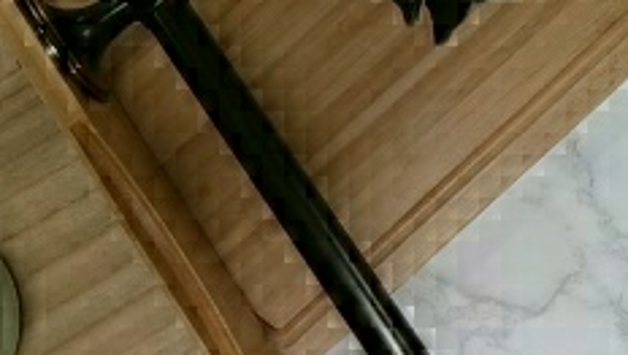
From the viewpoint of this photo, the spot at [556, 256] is 17 in away.
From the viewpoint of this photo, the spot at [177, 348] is 16 in away.
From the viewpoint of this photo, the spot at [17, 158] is 17 in away.
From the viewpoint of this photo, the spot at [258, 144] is 14 in away.
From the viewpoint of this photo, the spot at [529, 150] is 17 in away.
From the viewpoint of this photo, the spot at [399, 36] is 17 in away.
